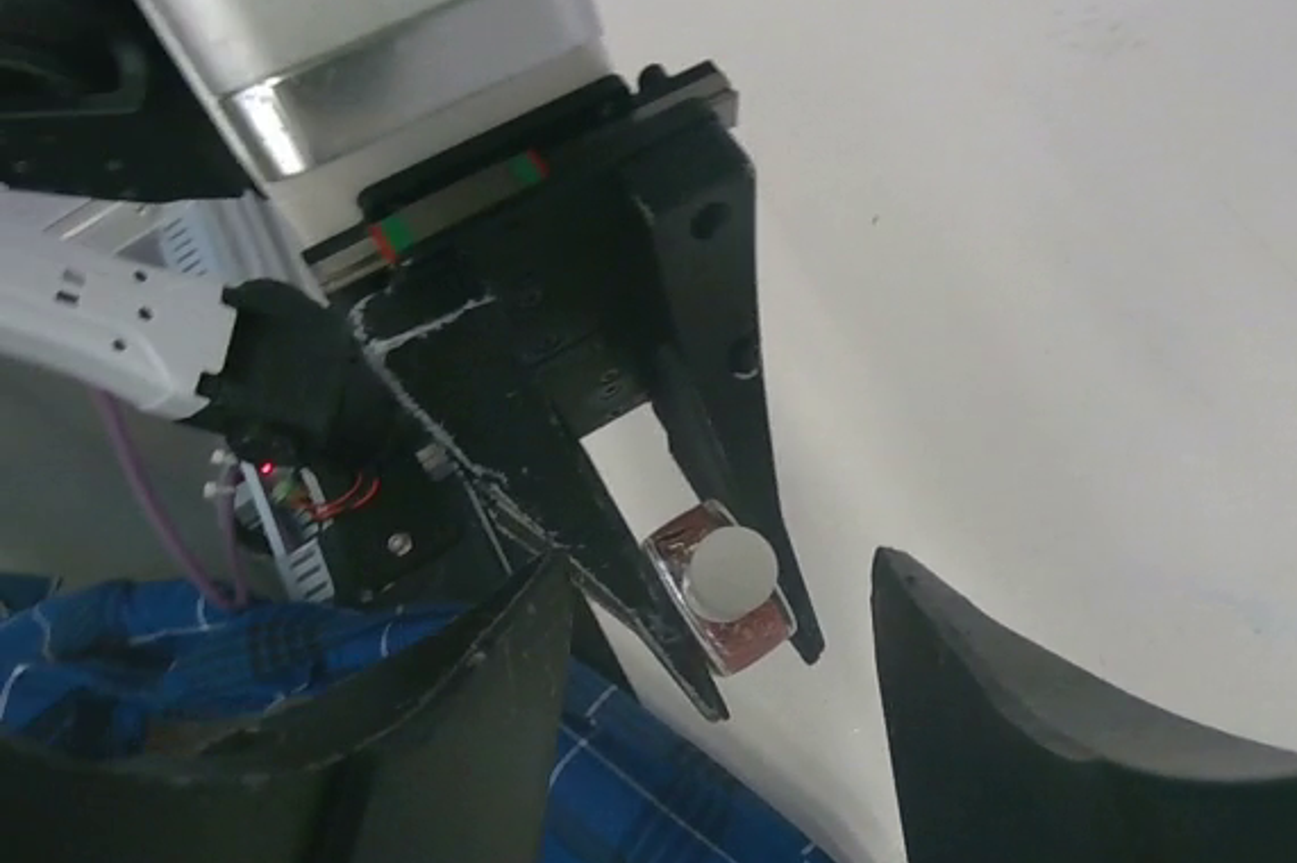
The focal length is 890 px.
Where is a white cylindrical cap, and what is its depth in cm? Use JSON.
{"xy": [734, 562], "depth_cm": 17.9}
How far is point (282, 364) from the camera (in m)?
0.446
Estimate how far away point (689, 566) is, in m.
0.180
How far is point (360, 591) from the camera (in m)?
0.533
